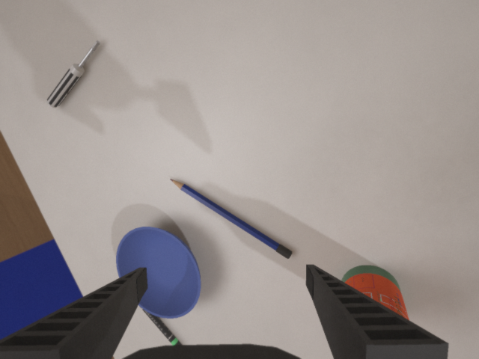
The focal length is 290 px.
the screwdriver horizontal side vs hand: left
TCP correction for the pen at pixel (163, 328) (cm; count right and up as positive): [-8.9, -15.7]
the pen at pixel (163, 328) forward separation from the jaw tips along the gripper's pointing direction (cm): 17.4
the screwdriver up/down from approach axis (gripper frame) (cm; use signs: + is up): 14.3
